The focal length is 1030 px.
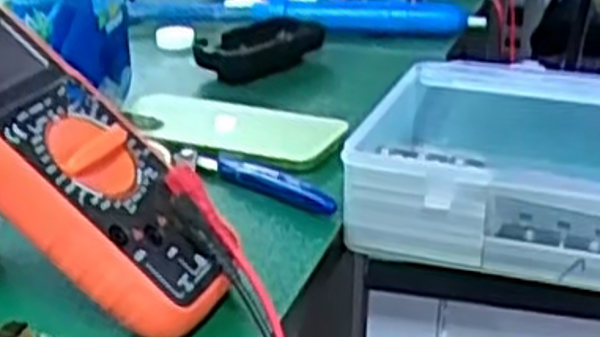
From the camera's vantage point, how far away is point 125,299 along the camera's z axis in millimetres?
411

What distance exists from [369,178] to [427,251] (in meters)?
0.047

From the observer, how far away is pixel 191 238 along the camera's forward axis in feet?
1.433

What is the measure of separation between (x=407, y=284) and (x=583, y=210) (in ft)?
0.307

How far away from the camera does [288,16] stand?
2.840 ft

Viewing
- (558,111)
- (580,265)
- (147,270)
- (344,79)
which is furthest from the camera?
(344,79)

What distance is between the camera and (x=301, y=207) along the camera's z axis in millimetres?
546

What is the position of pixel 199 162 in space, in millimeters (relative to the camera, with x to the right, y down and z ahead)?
(-59, -3, 600)

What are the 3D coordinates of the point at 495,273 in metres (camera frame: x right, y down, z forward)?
(0.096, 0.051, 0.503)

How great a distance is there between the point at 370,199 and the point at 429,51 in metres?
0.394

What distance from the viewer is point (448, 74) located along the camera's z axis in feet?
2.248

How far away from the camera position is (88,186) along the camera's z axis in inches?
16.36

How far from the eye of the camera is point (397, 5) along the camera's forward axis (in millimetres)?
864

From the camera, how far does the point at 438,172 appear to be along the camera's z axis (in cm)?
50.4

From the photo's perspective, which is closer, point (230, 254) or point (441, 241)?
point (230, 254)

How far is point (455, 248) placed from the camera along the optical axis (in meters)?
0.504

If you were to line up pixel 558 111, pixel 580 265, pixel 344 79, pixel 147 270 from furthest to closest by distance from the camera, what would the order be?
1. pixel 344 79
2. pixel 558 111
3. pixel 580 265
4. pixel 147 270

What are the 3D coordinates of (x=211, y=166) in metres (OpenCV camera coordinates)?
(-0.051, -0.001, 0.590)

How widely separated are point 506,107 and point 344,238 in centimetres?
17.4

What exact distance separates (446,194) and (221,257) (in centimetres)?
12.3

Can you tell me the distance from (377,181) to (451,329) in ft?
0.341

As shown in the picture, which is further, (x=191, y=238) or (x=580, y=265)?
(x=580, y=265)

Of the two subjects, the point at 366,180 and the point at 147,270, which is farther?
the point at 366,180
